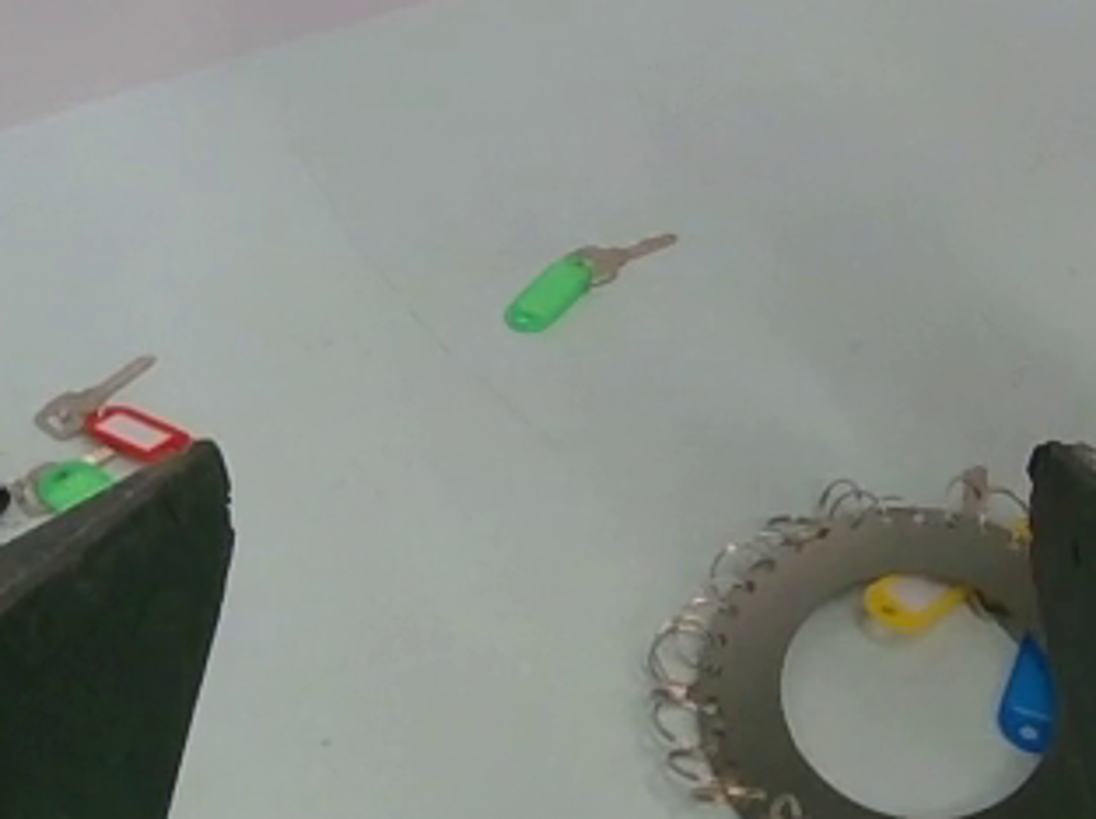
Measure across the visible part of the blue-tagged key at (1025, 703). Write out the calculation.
Actual span ≈ 3.8 cm
Edges: (1025, 638), (1025, 750)
Span in the image = 750 − 638 = 112 px
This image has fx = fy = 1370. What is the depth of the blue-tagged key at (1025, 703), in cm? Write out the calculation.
Depth = focal length × actual span / span in the image = 1370 × 3.8 / 112 = 46.5 cm
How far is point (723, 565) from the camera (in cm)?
48.4
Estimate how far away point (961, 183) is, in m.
0.65
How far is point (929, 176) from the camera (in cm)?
64.8
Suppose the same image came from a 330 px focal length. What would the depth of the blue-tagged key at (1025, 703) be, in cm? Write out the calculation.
Depth = focal length × actual span / span in the image = 330 × 3.8 / 112 = 11.2 cm
